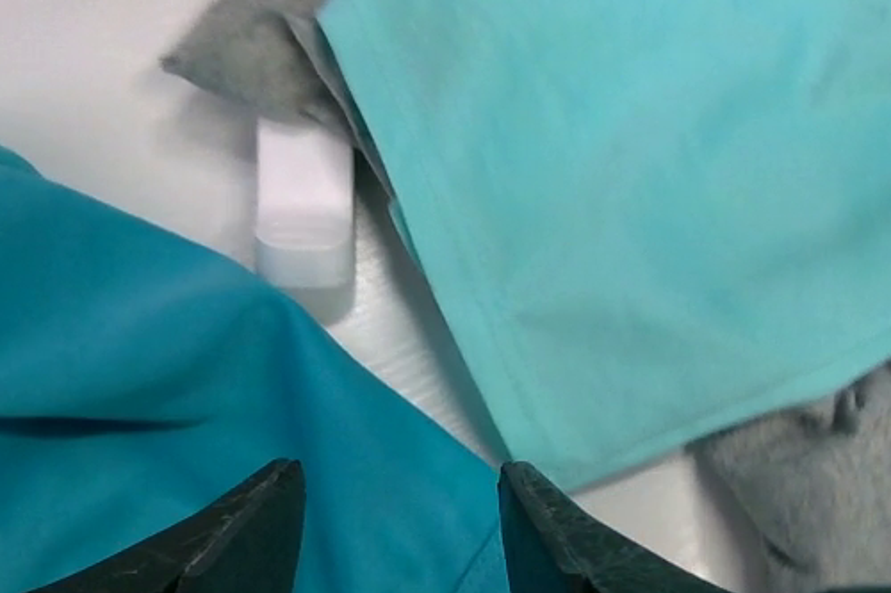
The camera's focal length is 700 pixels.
Does a leftward nudge carry the grey garment @ (861, 487) away from the centre or toward the centre of the image? Toward the centre
Where, left or right, would the grey garment @ (861, 487) be in a left-right mirrored copy of the picture? Left
